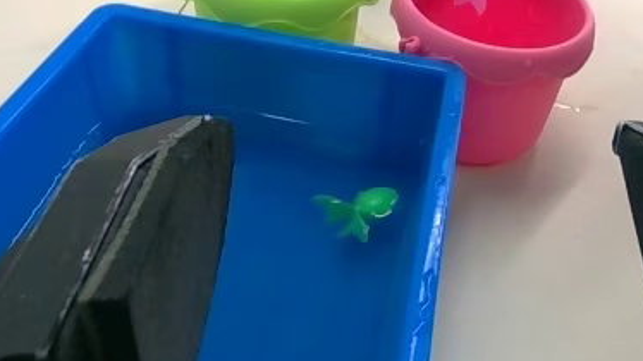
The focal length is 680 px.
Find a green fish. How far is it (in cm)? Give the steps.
Location: (373, 203)
Edges: (355, 197), (362, 242)
Apparent size = sqrt((362 - 355)**2 + (242 - 197)**2) = 46 px
Physical size ~ 2.2 cm
Distance from the camera = focal length * physical size / apparent size = 680 * 2.2 / 46 = 32.5 cm
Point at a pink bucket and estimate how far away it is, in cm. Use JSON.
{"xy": [511, 83], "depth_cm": 36.0}
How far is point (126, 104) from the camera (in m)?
0.375
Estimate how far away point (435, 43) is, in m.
0.349
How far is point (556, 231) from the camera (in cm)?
37.2
